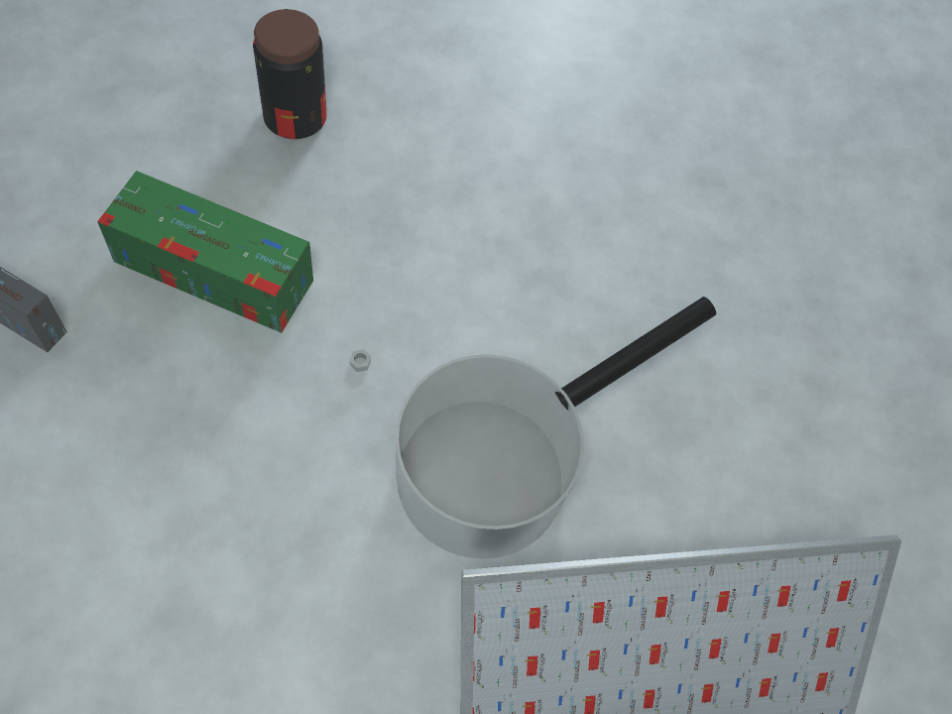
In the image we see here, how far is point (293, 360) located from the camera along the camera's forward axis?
1036 millimetres

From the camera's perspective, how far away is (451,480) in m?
0.986

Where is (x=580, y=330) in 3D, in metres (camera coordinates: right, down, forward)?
(0.111, -0.028, 1.083)

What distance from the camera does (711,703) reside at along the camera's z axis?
0.857m

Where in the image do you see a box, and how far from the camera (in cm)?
(207,251), 100.1 cm

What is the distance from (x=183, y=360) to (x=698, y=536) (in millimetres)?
540

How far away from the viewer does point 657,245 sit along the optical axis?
114.4 centimetres

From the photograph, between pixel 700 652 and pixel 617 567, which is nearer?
pixel 617 567

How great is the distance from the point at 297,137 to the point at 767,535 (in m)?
0.668

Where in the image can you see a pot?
[504, 442]

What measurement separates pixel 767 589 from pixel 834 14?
87.1 centimetres

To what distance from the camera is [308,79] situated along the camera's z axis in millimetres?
1089

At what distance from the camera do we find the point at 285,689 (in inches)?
34.88

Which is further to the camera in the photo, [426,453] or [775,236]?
[775,236]

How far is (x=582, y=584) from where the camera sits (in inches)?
30.44

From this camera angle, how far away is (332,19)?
1262 millimetres

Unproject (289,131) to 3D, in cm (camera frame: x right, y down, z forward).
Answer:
(-21.2, -25.5, 115.0)

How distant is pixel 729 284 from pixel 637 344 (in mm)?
228
